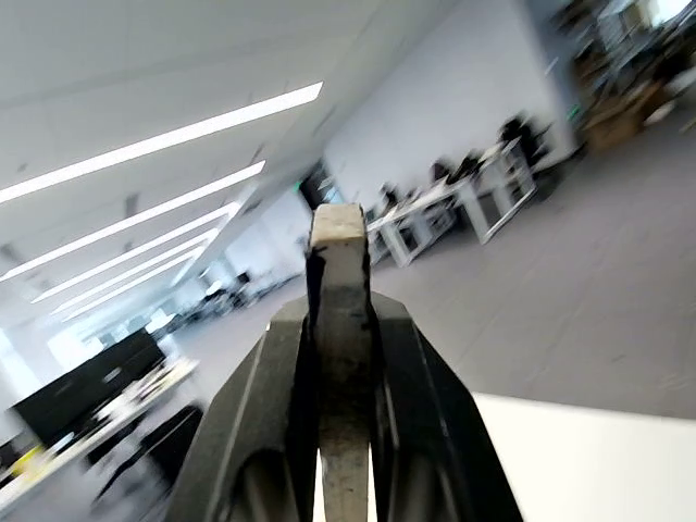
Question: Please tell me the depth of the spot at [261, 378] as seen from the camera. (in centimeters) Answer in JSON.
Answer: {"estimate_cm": 6.4}

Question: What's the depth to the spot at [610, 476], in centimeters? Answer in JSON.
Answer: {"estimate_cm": 36.3}

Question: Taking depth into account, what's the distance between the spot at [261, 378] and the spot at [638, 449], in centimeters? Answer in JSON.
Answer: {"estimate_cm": 49.6}

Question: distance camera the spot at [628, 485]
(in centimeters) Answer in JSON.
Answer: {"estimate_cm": 34.6}

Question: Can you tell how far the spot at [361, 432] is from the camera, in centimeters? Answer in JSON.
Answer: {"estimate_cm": 8.0}

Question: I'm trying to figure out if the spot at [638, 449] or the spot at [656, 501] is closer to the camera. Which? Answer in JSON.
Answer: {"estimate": "spot at [656, 501]"}

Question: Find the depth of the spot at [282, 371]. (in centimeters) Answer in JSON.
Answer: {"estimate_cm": 6.5}

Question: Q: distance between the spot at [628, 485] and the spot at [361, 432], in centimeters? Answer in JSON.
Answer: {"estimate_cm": 43.8}

